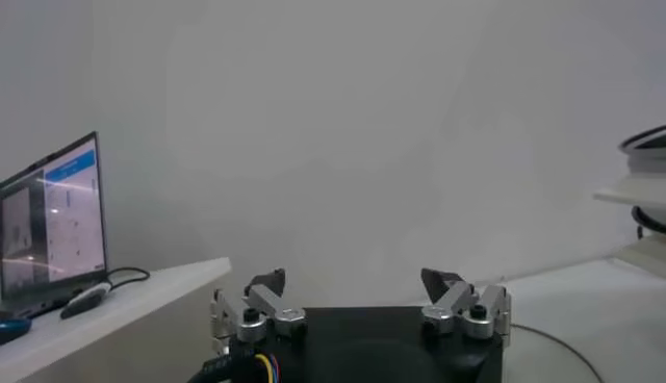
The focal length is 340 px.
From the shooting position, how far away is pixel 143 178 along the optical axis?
746 millimetres

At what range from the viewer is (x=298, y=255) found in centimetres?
69.7

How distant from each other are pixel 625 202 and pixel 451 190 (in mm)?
354

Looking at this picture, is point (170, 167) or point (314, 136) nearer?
point (314, 136)

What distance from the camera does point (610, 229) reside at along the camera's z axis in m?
0.586

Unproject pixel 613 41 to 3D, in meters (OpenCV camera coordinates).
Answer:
(0.459, -0.254, 0.560)

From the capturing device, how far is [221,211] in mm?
717

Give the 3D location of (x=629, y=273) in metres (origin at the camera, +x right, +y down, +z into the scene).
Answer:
(0.452, 0.121, 0.522)

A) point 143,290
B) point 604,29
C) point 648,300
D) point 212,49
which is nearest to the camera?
point 143,290

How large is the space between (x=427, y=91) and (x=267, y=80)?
0.307 m

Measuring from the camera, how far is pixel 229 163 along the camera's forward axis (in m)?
0.704

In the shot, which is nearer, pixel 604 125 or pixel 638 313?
pixel 638 313

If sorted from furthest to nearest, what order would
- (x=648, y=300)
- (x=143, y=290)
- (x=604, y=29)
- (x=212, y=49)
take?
(x=212, y=49) → (x=604, y=29) → (x=648, y=300) → (x=143, y=290)

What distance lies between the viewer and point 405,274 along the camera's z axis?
662 millimetres

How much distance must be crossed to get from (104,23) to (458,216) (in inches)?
33.34

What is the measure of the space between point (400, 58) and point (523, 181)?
12.31 inches

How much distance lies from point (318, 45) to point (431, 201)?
363mm

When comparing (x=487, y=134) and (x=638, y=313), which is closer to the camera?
(x=638, y=313)

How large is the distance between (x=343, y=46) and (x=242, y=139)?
0.269 metres

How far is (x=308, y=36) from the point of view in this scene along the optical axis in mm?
650

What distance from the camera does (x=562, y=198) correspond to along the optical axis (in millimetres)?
596

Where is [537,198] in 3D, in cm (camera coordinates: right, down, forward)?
(35.7, 0.6, 60.3)

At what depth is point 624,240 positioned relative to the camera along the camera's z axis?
58.4 centimetres
